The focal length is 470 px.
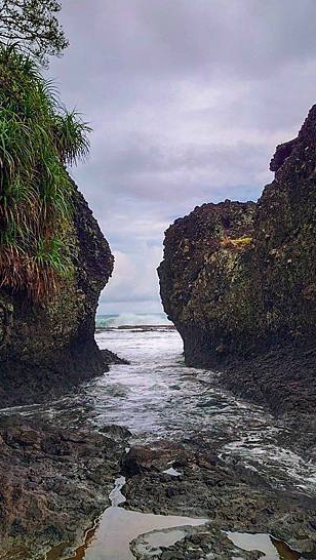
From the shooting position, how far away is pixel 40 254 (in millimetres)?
7427

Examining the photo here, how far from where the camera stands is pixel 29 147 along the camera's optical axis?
23.4 feet

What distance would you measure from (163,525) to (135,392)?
18.9 feet

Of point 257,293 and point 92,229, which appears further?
point 92,229

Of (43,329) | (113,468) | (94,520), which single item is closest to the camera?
(94,520)

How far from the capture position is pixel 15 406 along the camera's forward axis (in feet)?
24.5

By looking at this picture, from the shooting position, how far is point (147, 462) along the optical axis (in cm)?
428

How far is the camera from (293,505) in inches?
138

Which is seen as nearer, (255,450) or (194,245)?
(255,450)

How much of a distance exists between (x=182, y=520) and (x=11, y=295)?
5.22 meters

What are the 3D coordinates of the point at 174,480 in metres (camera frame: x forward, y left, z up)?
(3.97, -0.14, -1.69)

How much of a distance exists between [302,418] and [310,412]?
205 mm

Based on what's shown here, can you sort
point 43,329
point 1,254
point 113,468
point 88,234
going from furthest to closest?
1. point 88,234
2. point 43,329
3. point 1,254
4. point 113,468

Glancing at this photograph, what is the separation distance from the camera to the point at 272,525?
3.17m

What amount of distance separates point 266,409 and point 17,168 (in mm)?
5188

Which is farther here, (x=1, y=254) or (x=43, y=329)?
(x=43, y=329)

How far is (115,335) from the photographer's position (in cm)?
2907

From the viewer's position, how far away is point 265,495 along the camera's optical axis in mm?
3671

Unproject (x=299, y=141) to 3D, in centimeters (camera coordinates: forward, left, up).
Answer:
(963, -292, 288)

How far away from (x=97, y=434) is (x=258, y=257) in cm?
623

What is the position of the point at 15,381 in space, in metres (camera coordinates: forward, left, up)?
(8.06, 2.44, -1.73)

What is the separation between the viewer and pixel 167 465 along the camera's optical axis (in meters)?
4.29

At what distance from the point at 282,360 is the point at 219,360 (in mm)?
3045
